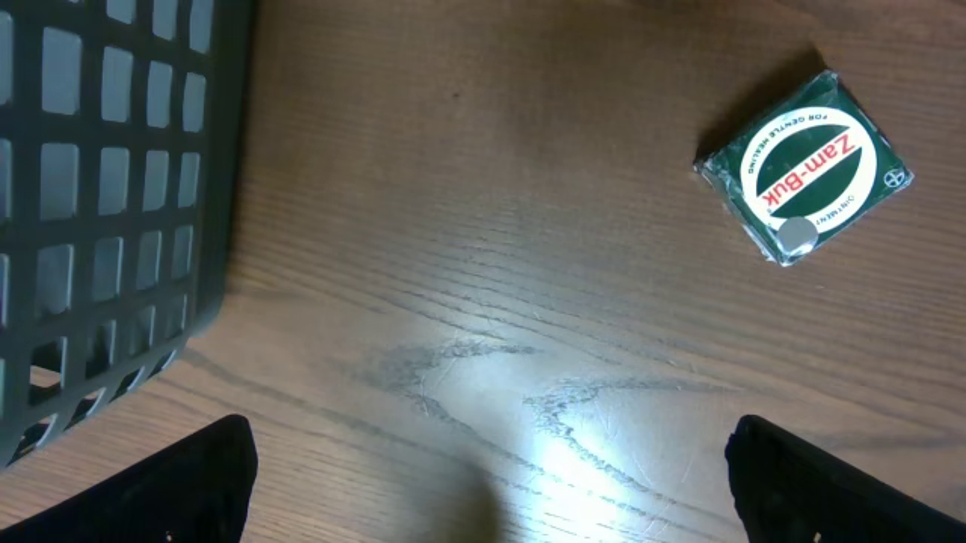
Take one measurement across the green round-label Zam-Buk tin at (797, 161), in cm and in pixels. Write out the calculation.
Physical size ≈ 6.1 cm
Edge pixels: (766, 117), (844, 227)
Size in the image = √((844 - 766)² + (227 - 117)²) = 135 px
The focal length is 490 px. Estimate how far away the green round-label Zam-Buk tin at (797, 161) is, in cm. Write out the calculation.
Depth = focal length × physical size / size in the image = 490 × 6.1 / 135 = 22.1 cm
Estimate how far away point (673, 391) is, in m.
0.266
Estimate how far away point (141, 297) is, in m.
0.219
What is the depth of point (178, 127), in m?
0.221
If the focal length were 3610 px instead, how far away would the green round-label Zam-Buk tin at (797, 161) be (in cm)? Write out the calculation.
Depth = focal length × physical size / size in the image = 3610 × 6.1 / 135 = 163.1 cm
